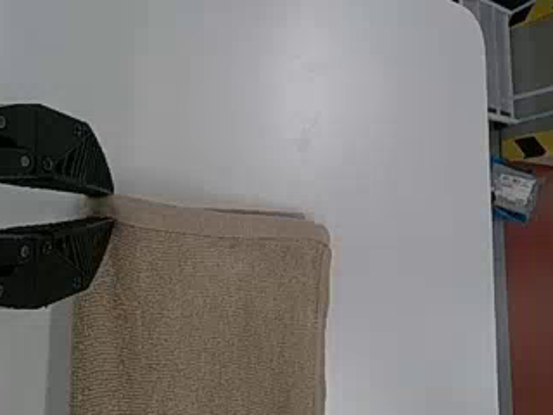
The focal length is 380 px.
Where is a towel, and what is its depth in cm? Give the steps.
Location: (209, 319)
Opposite edges: (75, 304), (327, 312)
Size in pixels = √((327 - 75)² + (312 - 304)²) = 252 px
True size ≈ 16.7 cm
Distance = focal length · true size / size in pixels = 380 · 16.7 / 252 = 25.2 cm
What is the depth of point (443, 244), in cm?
35.0
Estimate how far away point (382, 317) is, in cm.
31.0
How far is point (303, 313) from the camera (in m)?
0.26
